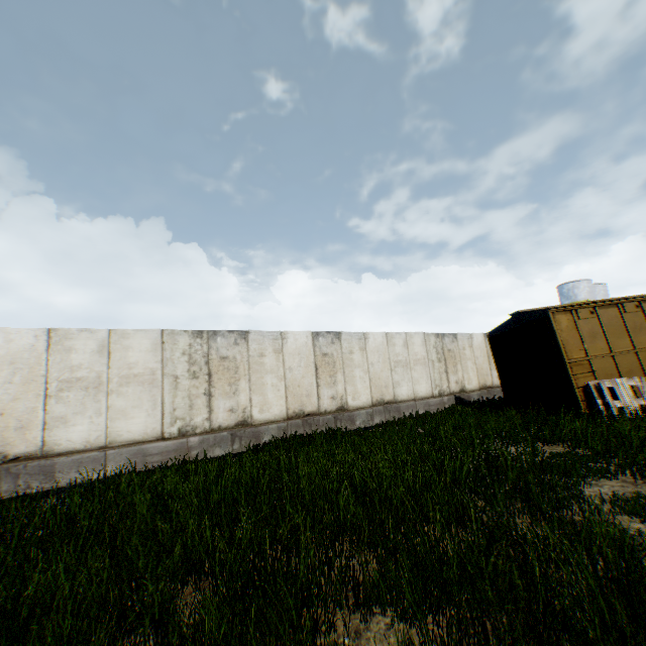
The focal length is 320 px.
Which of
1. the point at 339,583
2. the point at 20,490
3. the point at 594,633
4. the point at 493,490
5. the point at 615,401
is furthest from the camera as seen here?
the point at 615,401

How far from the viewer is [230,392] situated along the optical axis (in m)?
9.73

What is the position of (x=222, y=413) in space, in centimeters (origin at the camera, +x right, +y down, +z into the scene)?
(-295, 265, 948)

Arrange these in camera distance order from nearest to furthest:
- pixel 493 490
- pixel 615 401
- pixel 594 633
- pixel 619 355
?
pixel 594 633 < pixel 493 490 < pixel 615 401 < pixel 619 355

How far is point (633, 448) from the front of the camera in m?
5.78

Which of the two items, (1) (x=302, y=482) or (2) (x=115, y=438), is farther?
(2) (x=115, y=438)

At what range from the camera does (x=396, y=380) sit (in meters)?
13.5

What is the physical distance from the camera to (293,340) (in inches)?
442

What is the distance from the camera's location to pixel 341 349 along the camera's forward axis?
12.3m

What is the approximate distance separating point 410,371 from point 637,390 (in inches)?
282

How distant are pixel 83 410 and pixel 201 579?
622cm

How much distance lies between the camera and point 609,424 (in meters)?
8.02

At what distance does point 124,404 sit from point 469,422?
962 centimetres

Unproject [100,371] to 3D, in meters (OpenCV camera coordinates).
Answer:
(-5.58, 1.23, 8.09)

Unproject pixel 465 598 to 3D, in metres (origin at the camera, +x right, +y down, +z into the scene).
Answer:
(1.12, 2.15, 2.53)

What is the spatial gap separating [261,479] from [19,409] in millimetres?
5867

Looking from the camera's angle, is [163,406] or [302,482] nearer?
[302,482]

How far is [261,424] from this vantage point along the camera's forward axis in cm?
1005

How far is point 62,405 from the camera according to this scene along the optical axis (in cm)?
757

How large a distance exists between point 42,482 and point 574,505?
33.0 feet

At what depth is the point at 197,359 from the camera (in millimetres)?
9398

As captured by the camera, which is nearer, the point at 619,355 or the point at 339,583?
the point at 339,583

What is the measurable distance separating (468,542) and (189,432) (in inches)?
310
